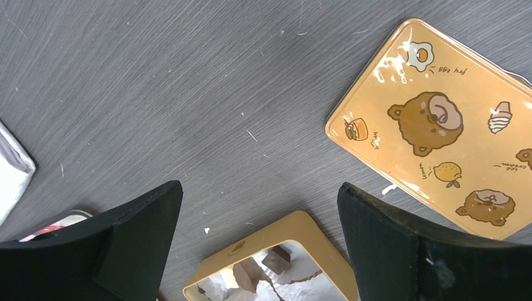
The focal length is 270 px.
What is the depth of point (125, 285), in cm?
9.0
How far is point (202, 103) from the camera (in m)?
0.29
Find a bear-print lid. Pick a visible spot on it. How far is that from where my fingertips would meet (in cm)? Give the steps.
Where the fingertips would meet: at (257, 186), depth ≈ 14.9 cm
Bear-print lid: at (431, 116), depth ≈ 22.0 cm
Forward = object depth - fingertip depth = 22.0 - 14.9 = 7.1 cm
Right of the fingertips ≈ 14.1 cm
Down from the fingertips ≈ -4.9 cm
Straight-line distance = √(forward² + right² + down²) = √(7.1² + 14.1² + (-4.9)²) = 16.5 cm
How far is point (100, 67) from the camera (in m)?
0.31
